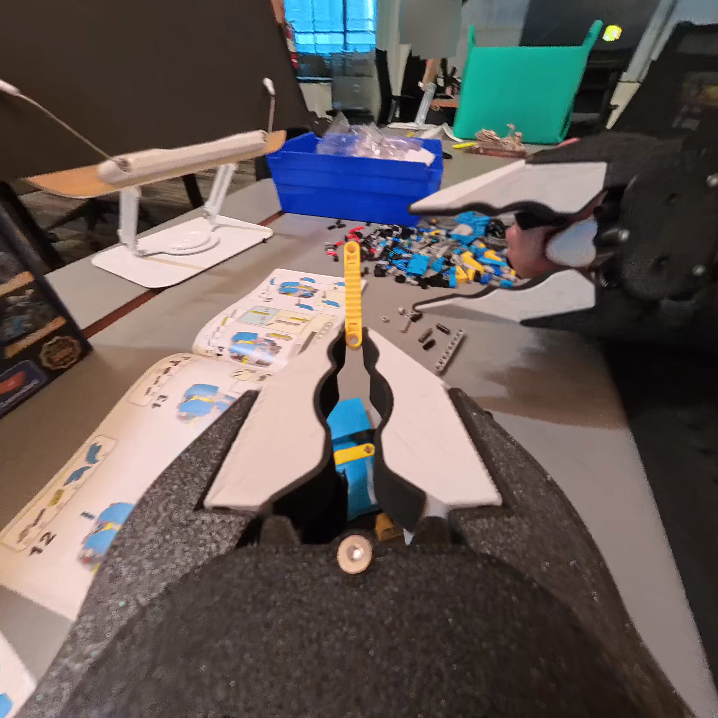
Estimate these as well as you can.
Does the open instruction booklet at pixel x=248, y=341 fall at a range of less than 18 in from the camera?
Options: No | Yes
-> Yes
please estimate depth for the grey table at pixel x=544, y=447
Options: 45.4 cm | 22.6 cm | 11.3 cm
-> 22.6 cm
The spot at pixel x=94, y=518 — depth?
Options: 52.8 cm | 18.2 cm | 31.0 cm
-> 18.2 cm
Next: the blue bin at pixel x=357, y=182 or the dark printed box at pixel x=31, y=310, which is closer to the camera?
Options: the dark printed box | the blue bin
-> the dark printed box
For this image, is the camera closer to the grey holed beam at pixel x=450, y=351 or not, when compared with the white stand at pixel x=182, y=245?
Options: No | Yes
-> Yes
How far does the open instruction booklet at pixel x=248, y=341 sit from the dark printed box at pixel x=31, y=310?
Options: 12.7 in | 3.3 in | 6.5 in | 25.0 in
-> 6.5 in
